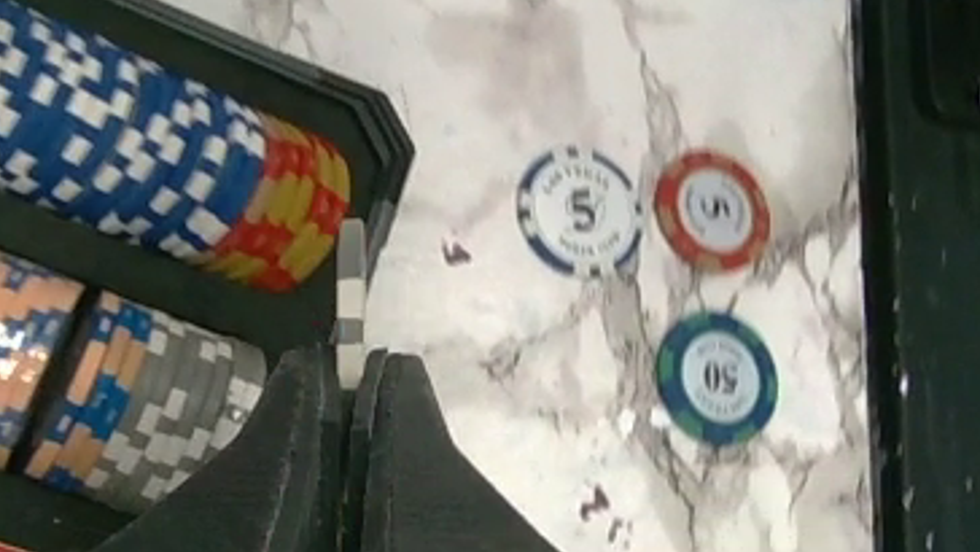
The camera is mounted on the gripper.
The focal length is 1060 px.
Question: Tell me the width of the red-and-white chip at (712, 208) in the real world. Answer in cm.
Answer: 4.0 cm

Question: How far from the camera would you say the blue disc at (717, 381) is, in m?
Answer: 0.312 m

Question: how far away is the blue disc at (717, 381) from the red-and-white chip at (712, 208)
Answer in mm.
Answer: 55 mm

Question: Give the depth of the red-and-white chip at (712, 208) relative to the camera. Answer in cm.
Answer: 33.0 cm

